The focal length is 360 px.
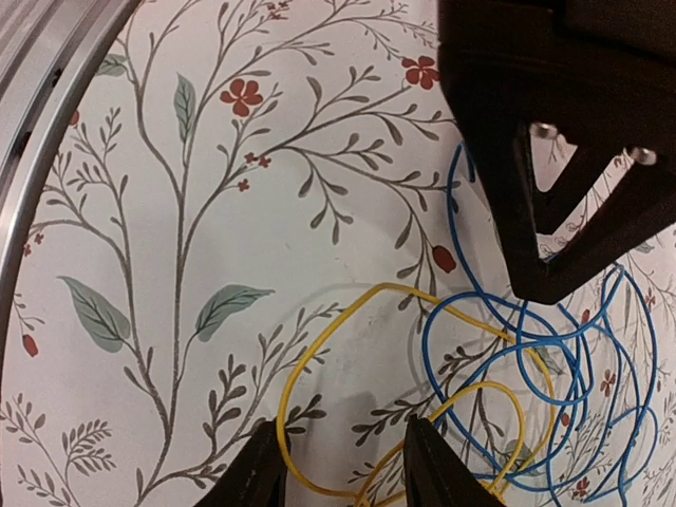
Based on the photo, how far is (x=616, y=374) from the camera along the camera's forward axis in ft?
0.470

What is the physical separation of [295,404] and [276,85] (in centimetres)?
11.5

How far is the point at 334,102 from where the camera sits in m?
0.130

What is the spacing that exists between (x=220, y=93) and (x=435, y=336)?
0.392ft

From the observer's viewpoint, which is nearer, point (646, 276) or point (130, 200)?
point (130, 200)

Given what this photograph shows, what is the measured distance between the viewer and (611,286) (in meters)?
0.149

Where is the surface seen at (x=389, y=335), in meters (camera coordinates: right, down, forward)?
(0.017, 0.029, 0.120)

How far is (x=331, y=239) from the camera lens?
0.121 meters

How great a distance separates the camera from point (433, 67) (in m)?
0.144

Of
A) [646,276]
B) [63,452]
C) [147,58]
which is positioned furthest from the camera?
[646,276]

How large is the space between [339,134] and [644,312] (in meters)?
0.188

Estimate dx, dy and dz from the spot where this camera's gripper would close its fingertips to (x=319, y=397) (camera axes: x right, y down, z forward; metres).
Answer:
(-0.008, -0.004, 0.019)

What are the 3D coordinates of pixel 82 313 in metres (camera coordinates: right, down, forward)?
(-0.086, 0.021, 0.099)

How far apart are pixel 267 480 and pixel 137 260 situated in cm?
7.9

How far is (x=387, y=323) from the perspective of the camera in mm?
121

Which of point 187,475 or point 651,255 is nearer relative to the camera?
point 187,475

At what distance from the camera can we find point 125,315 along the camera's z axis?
0.102 m

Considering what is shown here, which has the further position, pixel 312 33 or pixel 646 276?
pixel 646 276

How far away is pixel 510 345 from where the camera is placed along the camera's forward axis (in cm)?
13.1

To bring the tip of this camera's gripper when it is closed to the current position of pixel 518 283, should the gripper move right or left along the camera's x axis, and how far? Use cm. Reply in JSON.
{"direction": "right", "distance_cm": 5.3}

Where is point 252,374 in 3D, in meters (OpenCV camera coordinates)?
(-0.028, 0.040, 0.109)

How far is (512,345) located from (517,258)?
0.189 ft

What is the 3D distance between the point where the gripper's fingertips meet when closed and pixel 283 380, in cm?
2.8

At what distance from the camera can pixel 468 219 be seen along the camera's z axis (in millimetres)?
134

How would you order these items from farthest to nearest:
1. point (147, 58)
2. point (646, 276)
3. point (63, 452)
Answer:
1. point (646, 276)
2. point (147, 58)
3. point (63, 452)

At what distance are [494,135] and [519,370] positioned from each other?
10.8 cm

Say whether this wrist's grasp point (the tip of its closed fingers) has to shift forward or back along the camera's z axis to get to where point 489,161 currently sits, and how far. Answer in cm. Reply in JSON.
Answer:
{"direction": "back", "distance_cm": 2.5}
